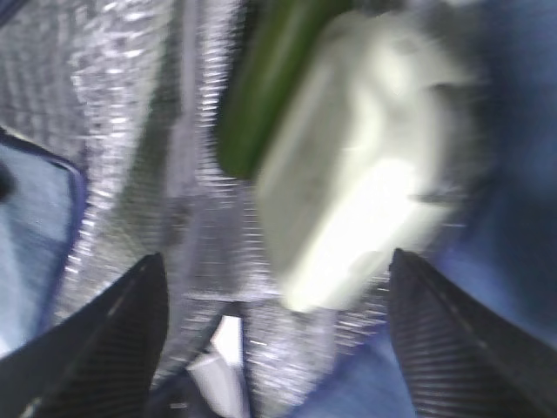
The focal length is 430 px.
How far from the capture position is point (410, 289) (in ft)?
0.334

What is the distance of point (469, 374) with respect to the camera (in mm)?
74

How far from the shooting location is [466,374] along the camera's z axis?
0.076 meters

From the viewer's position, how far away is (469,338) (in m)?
0.077

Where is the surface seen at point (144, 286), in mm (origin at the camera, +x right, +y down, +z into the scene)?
(-32, 22, 100)

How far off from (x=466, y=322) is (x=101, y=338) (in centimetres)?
6.8

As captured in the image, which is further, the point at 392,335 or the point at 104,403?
the point at 392,335

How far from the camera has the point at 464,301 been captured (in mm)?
91

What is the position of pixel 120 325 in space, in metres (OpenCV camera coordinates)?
(-0.032, 0.027, 0.087)

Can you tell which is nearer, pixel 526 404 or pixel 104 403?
pixel 526 404

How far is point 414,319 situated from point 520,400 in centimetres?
4.1

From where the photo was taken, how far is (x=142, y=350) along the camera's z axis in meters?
0.100

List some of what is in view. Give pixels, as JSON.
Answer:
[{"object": "dark green cucumber", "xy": [271, 87]}]

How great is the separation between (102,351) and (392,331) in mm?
71

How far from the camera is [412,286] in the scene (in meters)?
0.101

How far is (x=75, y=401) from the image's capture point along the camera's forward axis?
6.7cm

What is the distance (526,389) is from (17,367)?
0.077 metres
